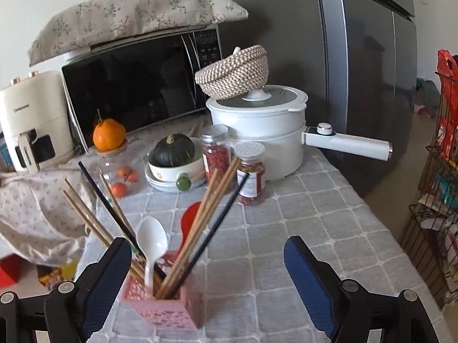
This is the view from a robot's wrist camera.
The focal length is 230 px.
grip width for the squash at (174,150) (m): 0.100
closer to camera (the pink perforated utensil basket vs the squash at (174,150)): pink perforated utensil basket
